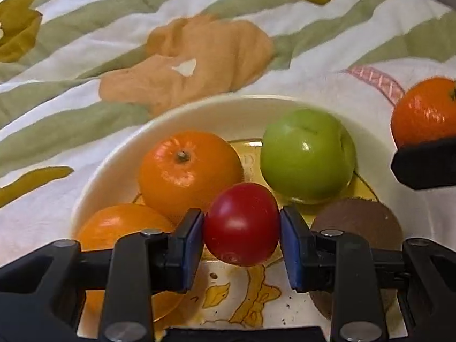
Please work out how wide the green apple seen at [308, 160] is. Give it in inches. A rough figure will do. Write numbers in words.
Two inches
How far off is the green apple seen at [308, 160] from whoever took this picture? Give it in inches. A rough figure will do. Write numbers in words.
Eight inches
Depth reading at the kiwi seen at [373, 220]? Give it in inches. A rough figure will do. Write numbers in words.
Seven inches
